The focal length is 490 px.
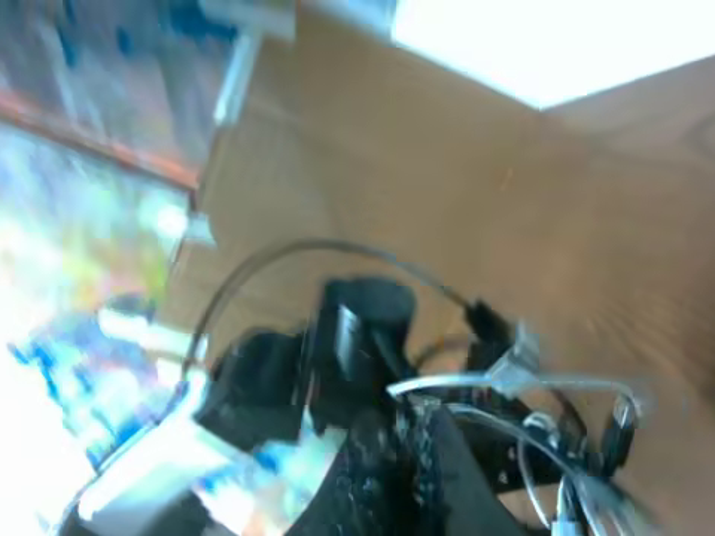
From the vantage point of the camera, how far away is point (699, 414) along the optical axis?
38.8 cm

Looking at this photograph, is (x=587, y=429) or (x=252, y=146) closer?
(x=587, y=429)

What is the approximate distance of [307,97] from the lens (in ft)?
3.263

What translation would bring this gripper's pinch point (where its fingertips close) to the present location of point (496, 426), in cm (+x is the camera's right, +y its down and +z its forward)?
(9.0, 7.5, 23.3)

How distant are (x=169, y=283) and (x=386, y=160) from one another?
54.3 centimetres

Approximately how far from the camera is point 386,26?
96.5 cm

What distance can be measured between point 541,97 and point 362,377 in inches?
32.93

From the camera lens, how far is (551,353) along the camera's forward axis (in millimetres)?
639

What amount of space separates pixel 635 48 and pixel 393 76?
488mm

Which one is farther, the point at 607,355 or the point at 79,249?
the point at 79,249

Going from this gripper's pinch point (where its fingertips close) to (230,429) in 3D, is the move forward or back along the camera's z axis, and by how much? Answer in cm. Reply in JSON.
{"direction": "forward", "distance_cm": 26.3}

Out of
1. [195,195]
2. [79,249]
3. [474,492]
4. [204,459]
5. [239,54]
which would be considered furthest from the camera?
[79,249]

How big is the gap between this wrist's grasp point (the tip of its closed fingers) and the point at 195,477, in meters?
0.354

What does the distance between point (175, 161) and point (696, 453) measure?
3.681 feet

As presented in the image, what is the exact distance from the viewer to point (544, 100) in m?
0.967

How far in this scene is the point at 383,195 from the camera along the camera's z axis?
1.031 metres

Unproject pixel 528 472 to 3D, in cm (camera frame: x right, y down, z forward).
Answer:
(12.6, 15.1, 34.6)

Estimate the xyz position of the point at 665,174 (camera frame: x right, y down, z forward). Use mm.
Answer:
(360, -109, 537)

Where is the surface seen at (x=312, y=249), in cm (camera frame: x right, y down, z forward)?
(-9.5, -4.0, 105.8)

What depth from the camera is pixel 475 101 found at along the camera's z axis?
3.275ft

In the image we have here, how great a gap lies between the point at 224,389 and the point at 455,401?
0.167m

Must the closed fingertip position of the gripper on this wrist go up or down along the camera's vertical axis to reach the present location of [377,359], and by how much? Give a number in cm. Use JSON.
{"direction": "down", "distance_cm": 2.9}

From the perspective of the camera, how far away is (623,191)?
60.5 cm

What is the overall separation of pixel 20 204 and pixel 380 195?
2.883 feet

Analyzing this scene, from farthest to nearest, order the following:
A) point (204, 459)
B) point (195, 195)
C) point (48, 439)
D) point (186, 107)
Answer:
point (48, 439) > point (186, 107) > point (195, 195) > point (204, 459)

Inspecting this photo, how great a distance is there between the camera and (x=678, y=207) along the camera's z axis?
0.497 meters
